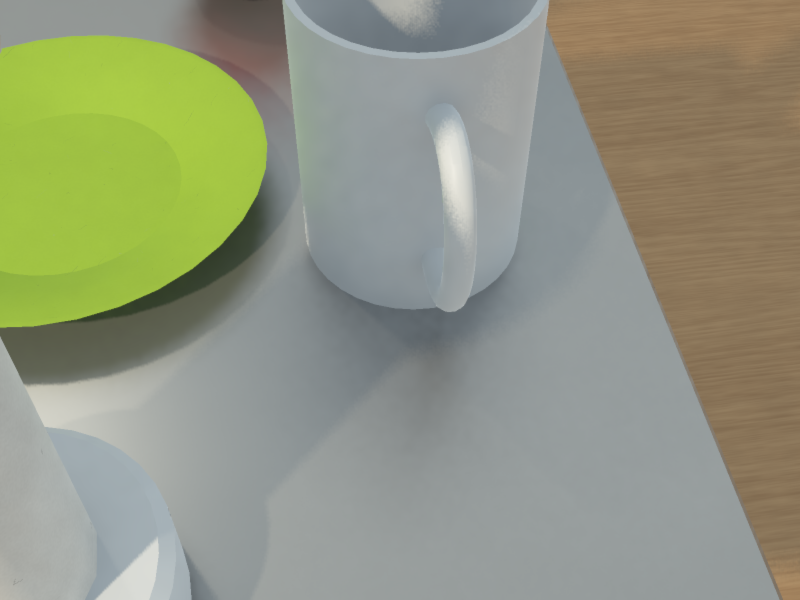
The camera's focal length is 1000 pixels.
The camera's distance to the mug seen at (x=391, y=147) comes out to 314 millimetres.
The point at (x=127, y=402) and the point at (x=20, y=173) differ in depth, and the closer of them is the point at (x=127, y=402).
The point at (x=354, y=158) appears at a camera distance of 323 millimetres.
Measured from the camera, the point at (x=304, y=79) is 317 millimetres away.
